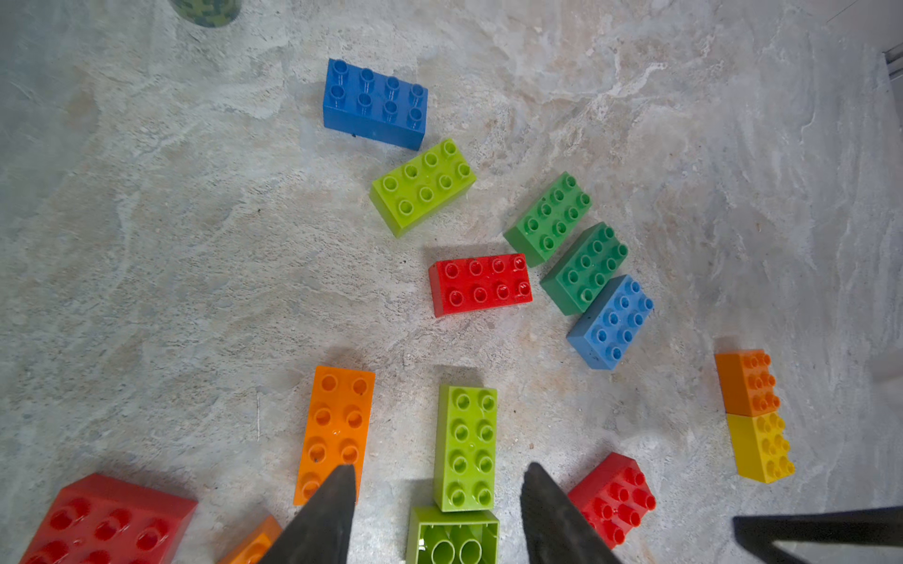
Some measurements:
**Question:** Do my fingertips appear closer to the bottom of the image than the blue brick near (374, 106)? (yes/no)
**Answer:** Yes.

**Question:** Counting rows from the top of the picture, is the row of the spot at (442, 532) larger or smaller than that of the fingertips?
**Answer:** Larger.

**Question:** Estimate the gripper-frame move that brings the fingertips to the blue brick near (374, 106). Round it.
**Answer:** 4cm left / 10cm up / 16cm forward.

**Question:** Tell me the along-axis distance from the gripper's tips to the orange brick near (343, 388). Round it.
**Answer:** 6cm.

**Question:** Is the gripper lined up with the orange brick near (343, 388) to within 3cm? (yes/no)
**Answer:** No.

